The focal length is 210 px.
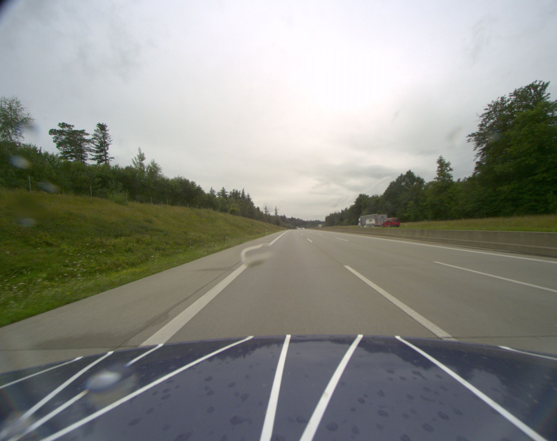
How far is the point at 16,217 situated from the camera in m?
12.0

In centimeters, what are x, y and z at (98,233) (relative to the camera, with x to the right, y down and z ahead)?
(-1110, 86, 1375)

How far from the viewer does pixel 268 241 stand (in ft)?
80.2

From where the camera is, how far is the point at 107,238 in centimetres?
1355

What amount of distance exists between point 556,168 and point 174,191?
273 ft

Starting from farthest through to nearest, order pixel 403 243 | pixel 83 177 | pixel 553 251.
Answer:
pixel 83 177 > pixel 403 243 > pixel 553 251

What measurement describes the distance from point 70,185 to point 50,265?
2724cm

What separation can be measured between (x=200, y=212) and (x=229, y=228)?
10390 millimetres

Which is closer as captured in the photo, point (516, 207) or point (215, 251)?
point (215, 251)

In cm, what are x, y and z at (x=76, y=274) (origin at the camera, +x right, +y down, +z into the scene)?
(-791, 215, 868)

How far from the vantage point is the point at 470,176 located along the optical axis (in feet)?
174

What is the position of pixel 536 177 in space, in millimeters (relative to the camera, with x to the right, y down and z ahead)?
(48232, -7935, 37719)

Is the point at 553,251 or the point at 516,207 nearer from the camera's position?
the point at 553,251

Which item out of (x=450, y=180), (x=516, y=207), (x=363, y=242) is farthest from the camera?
(x=450, y=180)

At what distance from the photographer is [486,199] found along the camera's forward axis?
47158mm

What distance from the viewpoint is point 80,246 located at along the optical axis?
1117cm

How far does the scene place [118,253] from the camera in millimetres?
11434

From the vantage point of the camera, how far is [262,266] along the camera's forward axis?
912cm

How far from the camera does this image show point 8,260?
25.8 ft

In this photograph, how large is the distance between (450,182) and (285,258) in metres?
79.2

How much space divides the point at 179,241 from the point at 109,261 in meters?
7.70

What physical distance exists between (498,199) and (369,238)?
47771 mm
